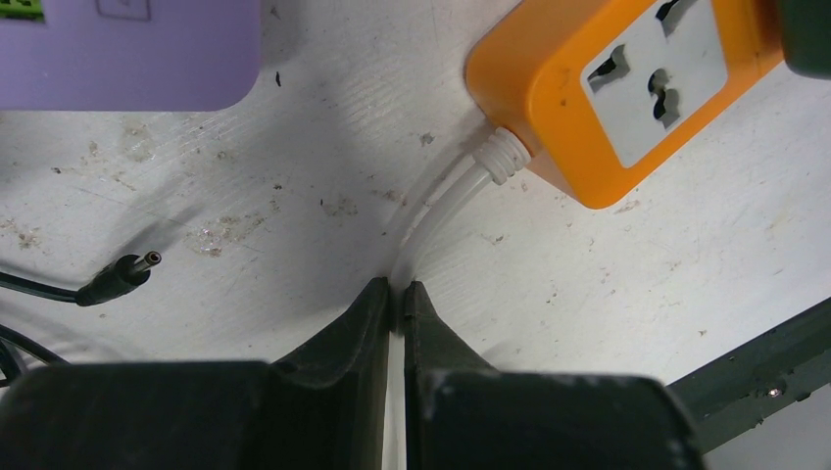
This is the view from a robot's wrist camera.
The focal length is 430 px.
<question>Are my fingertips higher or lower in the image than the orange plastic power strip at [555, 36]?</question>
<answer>The fingertips are lower in the image.</answer>
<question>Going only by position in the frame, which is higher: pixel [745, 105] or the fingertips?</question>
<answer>Pixel [745, 105] is higher in the frame.</answer>
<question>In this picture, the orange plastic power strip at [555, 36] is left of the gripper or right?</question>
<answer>Going by the photo, right.</answer>
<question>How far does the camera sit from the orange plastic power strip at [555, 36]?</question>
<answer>About 9.4cm.</answer>
